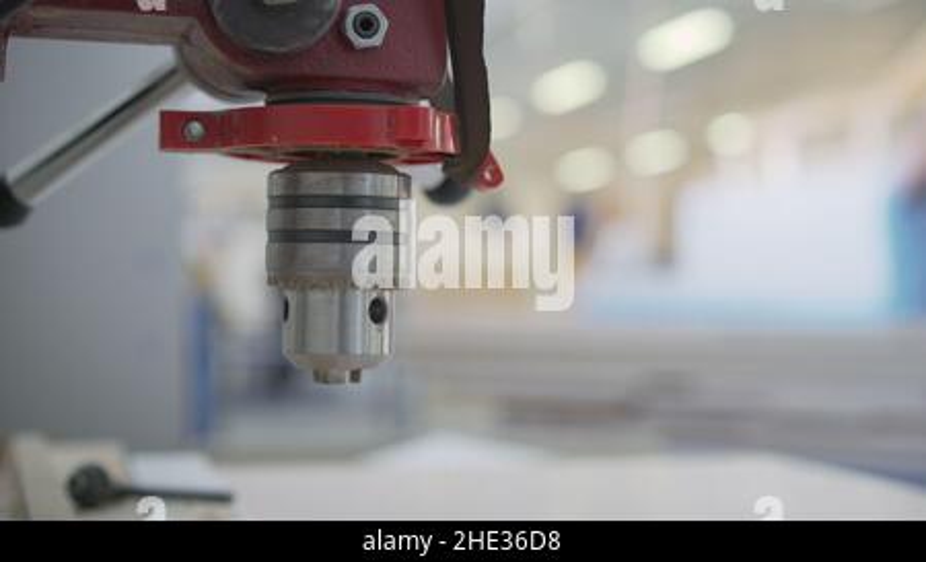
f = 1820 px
what is distance between the silver metal part at (328, 264) and the red metal flange at (322, 132)
About 5.0 cm apart.
The silver metal part at (328, 264) or the red metal flange at (322, 132): which one's larger?
the red metal flange
Is the silver metal part at (328, 264)'s width bigger than 3 cm?
yes
How far is the red metal flange at (322, 132) from me, looking through this camera?
68.5 cm, roughly.
